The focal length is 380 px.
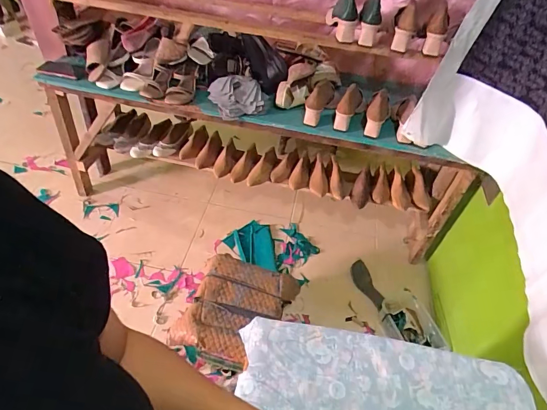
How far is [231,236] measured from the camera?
5.543ft

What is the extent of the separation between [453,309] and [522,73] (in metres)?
0.83

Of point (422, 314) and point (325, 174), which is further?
point (325, 174)

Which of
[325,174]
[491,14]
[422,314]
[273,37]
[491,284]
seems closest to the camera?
[491,14]

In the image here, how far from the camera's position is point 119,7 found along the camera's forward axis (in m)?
1.27

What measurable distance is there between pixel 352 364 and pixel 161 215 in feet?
4.39

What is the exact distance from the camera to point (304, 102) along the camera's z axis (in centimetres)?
132.9

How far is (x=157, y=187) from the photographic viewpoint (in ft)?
6.24

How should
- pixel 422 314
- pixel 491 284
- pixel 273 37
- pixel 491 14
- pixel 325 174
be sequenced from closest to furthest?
pixel 491 14
pixel 273 37
pixel 491 284
pixel 422 314
pixel 325 174

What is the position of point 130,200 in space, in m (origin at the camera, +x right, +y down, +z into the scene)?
(-0.698, -0.023, 1.845)

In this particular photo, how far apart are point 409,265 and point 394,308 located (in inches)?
9.02

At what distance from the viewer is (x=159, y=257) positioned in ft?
5.29

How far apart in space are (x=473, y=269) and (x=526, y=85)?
2.207 ft

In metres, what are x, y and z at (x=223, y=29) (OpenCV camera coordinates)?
(-0.176, -0.614, 1.323)

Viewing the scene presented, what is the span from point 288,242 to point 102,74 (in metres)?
0.99

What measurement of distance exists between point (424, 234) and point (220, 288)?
0.90 meters

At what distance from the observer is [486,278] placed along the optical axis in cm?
135.7

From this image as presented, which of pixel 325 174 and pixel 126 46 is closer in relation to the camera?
pixel 126 46

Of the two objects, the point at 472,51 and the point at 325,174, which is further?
the point at 325,174

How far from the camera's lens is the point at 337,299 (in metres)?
1.52

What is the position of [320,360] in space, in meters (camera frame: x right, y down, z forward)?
(0.077, 0.256, 0.619)

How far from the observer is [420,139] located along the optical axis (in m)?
1.20

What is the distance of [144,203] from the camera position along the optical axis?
1.83 metres
